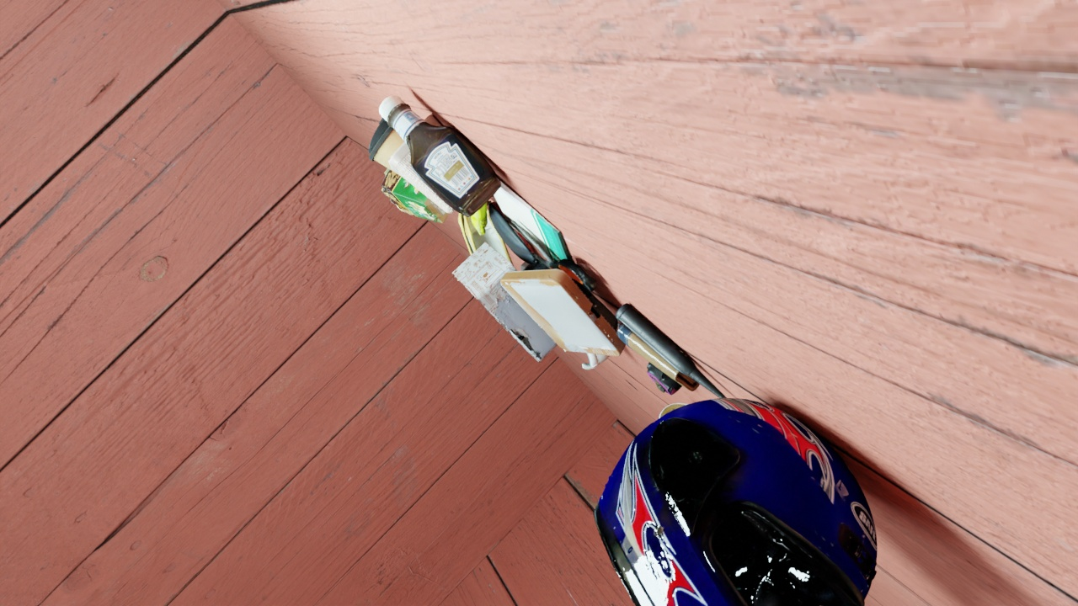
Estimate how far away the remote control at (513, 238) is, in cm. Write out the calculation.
Edges: (488, 207), (538, 262)
Actual size across the line of sight ≈ 11.6 cm
Size in pixels = √((538 - 488)² + (262 - 207)²) = 74 px
Focal length ≈ 770 px
Depth = focal length · actual size / size in pixels = 770 · 11.6 / 74 = 120.7 cm
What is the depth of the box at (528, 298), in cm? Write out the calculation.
Edges: (479, 246), (596, 365)
Actual size across the line of sight ≈ 25.5 cm
Size in pixels = √((596 - 479)² + (365 - 246)²) = 167 px
Depth = focal length · actual size / size in pixels = 770 · 25.5 / 167 = 117.6 cm
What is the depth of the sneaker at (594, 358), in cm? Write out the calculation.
Edges: (519, 271), (604, 361)
Actual size across the line of sight ≈ 23.1 cm
Size in pixels = √((604 - 519)² + (361 - 271)²) = 124 px
Depth = focal length · actual size / size in pixels = 770 · 23.1 / 124 = 143.4 cm
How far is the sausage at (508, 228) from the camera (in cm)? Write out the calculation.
Edges: (489, 211), (533, 258)
Actual size across the line of sight ≈ 10.9 cm
Size in pixels = √((533 - 489)² + (258 - 211)²) = 64 px
Depth = focal length · actual size / size in pixels = 770 · 10.9 / 64 = 131.1 cm
